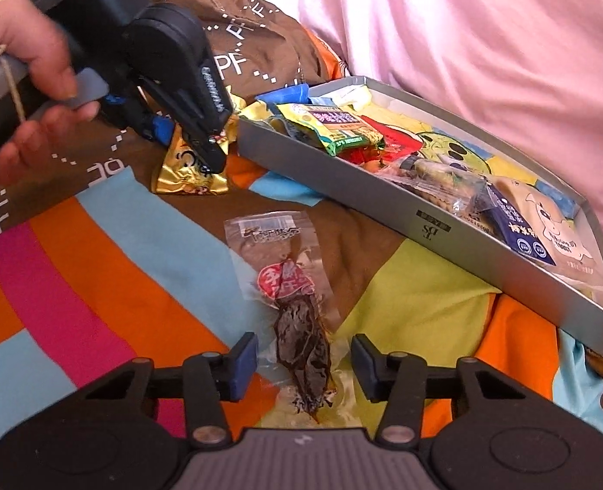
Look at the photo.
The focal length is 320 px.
Is the camera closer to point (153, 346) than to point (256, 13)? Return a boolean.
Answer: True
Please report the distance between the lens and point (503, 329). (Unit: centimeters)
Answer: 16.4
Next: point (82, 157) or point (174, 72), which is closer to the camera?
Answer: point (174, 72)
Give me the range from the camera to point (196, 170). (Unit: centimeters)
Answer: 21.3
Point (309, 108): less than 50 cm from camera? Return a boolean.
Answer: True
